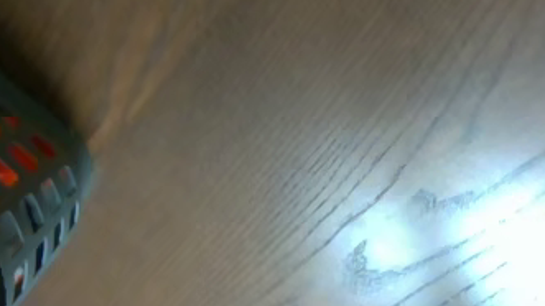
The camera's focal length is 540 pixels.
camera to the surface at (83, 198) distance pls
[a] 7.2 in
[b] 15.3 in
[b] 15.3 in
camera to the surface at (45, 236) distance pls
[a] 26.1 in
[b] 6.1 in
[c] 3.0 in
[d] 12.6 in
[d] 12.6 in
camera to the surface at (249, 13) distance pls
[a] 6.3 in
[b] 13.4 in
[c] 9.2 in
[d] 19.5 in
[b] 13.4 in
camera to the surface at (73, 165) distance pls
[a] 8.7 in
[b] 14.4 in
[b] 14.4 in
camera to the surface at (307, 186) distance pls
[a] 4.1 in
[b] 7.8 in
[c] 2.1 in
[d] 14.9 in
[d] 14.9 in
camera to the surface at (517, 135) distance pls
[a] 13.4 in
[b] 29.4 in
[a] 13.4 in
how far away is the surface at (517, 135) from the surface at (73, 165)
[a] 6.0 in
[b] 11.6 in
[b] 11.6 in
